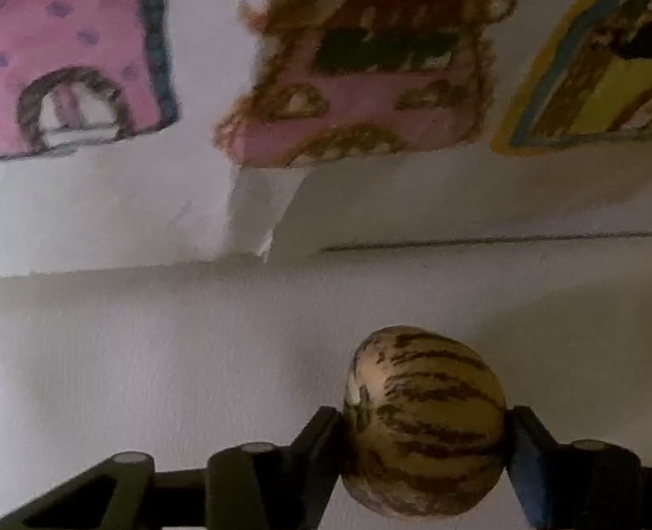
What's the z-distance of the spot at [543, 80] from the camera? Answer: The z-distance from the camera to the spot at [543, 80] is 99 mm.
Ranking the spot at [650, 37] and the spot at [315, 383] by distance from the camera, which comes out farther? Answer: Seen from the camera, of the spot at [650, 37] and the spot at [315, 383] the further one is the spot at [315, 383].
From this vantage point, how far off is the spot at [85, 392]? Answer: By my estimate, the spot at [85, 392] is 165 mm from the camera.
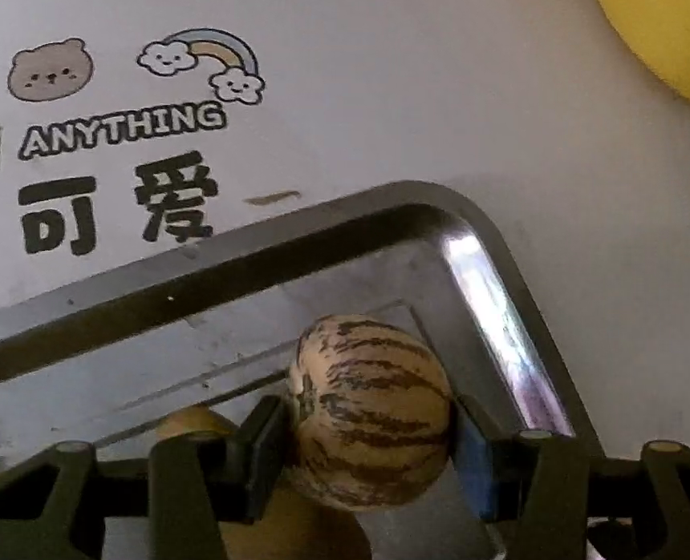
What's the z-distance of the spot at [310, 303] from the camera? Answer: The z-distance from the camera to the spot at [310, 303] is 225 mm.
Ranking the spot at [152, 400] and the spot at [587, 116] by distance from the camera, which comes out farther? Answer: Seen from the camera, of the spot at [152, 400] and the spot at [587, 116] the further one is the spot at [587, 116].
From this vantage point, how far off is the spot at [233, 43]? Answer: By my estimate, the spot at [233, 43] is 254 mm from the camera.
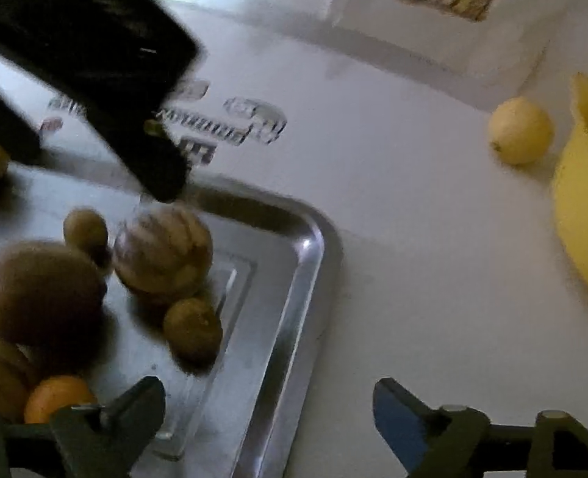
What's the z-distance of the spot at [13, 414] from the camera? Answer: The z-distance from the camera to the spot at [13, 414] is 156 mm.
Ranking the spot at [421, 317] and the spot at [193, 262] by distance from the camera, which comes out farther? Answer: Seen from the camera, of the spot at [421, 317] and the spot at [193, 262] the further one is the spot at [421, 317].
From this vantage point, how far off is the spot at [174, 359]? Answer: By my estimate, the spot at [174, 359] is 213 mm from the camera.
